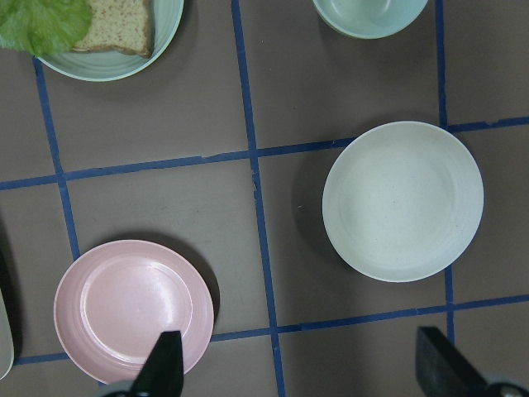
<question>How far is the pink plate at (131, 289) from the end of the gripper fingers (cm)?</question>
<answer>39.8</answer>
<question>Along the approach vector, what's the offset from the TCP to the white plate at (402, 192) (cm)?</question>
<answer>33.8</answer>
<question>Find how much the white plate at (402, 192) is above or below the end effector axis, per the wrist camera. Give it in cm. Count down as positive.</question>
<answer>-3.0</answer>
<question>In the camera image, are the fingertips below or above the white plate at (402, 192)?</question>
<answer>below</answer>
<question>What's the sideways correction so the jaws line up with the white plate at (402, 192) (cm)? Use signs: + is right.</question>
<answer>15.9</answer>
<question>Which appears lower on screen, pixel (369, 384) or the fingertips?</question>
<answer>pixel (369, 384)</answer>
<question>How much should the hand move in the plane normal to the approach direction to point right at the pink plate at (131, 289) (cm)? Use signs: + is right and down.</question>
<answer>(-19.3, 9.9)</answer>
